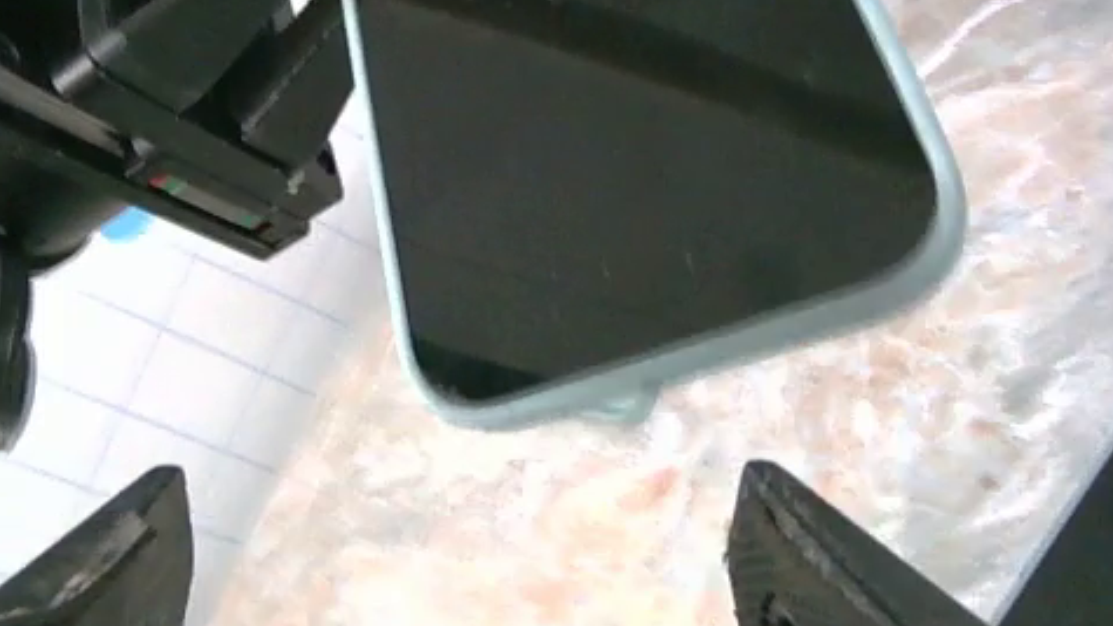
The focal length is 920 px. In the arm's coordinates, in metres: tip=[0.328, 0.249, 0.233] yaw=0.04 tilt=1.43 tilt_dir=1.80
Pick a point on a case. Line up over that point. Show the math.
Case: at (626, 38)
Spot straight below the gripper: below the image
Gap right in the image ≈ 0.030 m
Gap up in the image ≈ 0.059 m
Image right, in the arm's axes = (cos(yaw), sin(yaw)) = (cos(0.04), sin(0.04)) = (0.999, 0.040)
Image up, in the arm's axes = (-sin(yaw), cos(yaw)) = (-0.040, 0.999)
Move = gap right × image right + gap up × image up = 0.030 × (0.999, 0.040) + 0.059 × (-0.040, 0.999) = (0.028, 0.060) m
Target = tip + move = (0.328, 0.249) + (0.028, 0.060) = (0.356, 0.309) m
Length of the move = √(0.028² + 0.060²) = 0.066 m
Already lined up (within 0.02 m)? 0.066 ≥ 0.02, so no
